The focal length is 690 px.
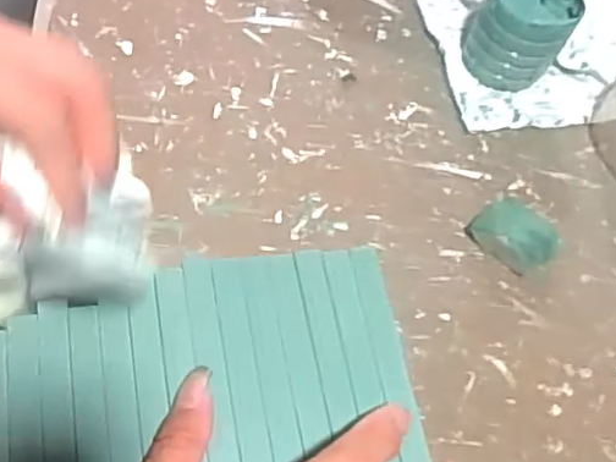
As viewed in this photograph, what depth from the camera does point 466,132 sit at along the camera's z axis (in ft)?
1.850

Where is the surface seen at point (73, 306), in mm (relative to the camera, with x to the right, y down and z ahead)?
(-97, 31, 273)

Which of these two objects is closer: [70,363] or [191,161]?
[70,363]

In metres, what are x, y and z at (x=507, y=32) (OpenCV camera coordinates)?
(0.140, -0.143, 0.550)

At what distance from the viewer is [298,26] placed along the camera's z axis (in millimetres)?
599

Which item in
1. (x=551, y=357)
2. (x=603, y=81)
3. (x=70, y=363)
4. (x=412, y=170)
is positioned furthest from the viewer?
(x=603, y=81)

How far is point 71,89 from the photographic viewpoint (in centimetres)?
23.0

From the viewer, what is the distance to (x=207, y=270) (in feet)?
0.961

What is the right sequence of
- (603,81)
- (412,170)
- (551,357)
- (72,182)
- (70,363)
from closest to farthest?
(72,182) → (70,363) → (551,357) → (412,170) → (603,81)

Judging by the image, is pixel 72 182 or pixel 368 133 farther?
pixel 368 133

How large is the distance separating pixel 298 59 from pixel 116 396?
38.2cm

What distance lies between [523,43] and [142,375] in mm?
410

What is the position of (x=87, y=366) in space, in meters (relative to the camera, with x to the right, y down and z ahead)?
(-0.088, 0.054, 0.263)

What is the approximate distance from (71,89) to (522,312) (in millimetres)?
359

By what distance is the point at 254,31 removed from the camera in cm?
58.8

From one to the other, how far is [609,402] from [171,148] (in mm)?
339

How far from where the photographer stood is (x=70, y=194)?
8.94 inches

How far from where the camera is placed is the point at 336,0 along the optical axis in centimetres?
62.1

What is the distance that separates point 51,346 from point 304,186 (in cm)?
27.8

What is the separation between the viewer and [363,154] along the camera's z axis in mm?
541

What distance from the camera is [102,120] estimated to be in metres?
0.241

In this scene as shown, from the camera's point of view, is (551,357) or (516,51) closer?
(551,357)

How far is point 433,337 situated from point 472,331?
28 millimetres
